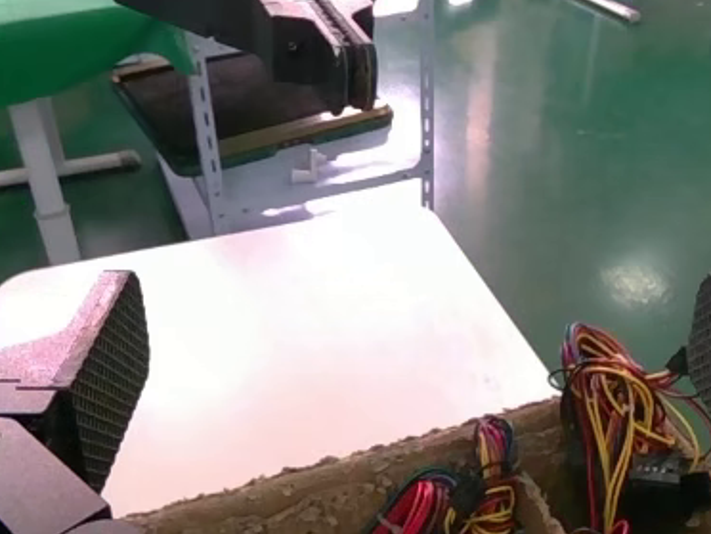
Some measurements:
Q1. Which would the camera see as farther away: the spot at pixel (6, 255) or the spot at pixel (635, 423)?
A1. The spot at pixel (6, 255) is farther.

Q2. Estimate depth: the spot at pixel (560, 69).
A2. Estimated at 3.04 metres.

Q3. How far into the scene is the spot at pixel (656, 397), counting from the camera?
A3. I'd estimate 0.43 metres.

Q4. Guess how far the spot at pixel (127, 154) is from the lens.
A4. It's roughly 2.56 metres from the lens.

Q5. Give the depth of the spot at pixel (622, 274) relative to the camera.
A5. I'd say 2.01 metres.

Q6. Would the spot at pixel (606, 69) be more than 6.7 metres from the camera in this shot? Reply YES or NO.
A6. NO

